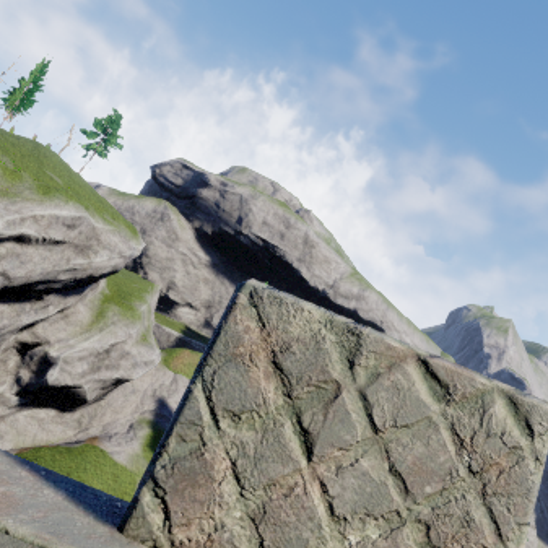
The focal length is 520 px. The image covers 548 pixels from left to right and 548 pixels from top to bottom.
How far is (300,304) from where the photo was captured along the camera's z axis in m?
2.04

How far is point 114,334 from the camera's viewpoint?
49.9 meters

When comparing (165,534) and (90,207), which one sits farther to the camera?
(90,207)

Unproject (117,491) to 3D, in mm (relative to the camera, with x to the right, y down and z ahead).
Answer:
(-12350, 17895, 44647)

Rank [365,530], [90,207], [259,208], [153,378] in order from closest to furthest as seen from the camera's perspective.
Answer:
[365,530]
[90,207]
[153,378]
[259,208]

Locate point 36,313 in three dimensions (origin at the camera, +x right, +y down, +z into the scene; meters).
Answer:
(-17.82, 3.07, 43.19)

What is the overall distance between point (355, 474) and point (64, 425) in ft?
173

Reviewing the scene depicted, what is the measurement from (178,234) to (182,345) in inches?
623

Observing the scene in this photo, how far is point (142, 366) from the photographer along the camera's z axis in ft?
169

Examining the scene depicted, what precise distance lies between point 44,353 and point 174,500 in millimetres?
47903

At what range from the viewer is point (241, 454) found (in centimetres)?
187

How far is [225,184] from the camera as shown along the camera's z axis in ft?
259

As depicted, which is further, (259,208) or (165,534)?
(259,208)

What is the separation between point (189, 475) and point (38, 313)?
4509cm

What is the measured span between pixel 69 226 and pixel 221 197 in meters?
39.9

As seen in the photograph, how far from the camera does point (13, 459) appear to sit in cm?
232

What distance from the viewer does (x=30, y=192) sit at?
38470 mm

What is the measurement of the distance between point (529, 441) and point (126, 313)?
53015 millimetres

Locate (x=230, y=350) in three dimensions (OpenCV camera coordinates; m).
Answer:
(-0.15, 0.29, 1.98)

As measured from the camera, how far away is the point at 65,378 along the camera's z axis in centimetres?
4595

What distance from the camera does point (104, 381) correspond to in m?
49.2

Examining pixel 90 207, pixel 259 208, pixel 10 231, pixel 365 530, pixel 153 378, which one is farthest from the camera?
pixel 259 208

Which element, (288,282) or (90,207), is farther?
(288,282)
